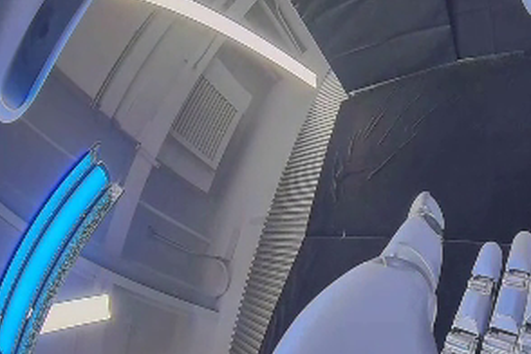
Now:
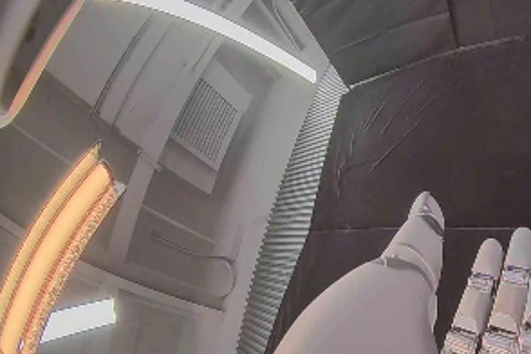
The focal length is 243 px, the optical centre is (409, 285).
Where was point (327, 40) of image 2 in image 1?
[329, 46]
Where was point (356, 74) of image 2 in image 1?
[357, 81]
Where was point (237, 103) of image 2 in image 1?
[237, 103]
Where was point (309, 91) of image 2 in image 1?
[309, 94]
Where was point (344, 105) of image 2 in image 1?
[343, 111]
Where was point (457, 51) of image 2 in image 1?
[457, 63]
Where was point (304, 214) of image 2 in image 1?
[300, 217]
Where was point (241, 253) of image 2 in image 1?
[236, 254]
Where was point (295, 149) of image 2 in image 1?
[293, 152]
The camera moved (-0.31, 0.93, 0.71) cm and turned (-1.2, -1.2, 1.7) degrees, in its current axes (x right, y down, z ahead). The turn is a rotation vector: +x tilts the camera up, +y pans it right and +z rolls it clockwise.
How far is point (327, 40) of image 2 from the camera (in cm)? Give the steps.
Same point in image 1: (329, 46)
Lens distortion: too large to triangulate
Estimated depth: about 106.6 cm
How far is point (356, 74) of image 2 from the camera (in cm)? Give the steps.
Same point in image 1: (357, 81)
Lens distortion: too large to triangulate
Estimated depth: about 121.4 cm
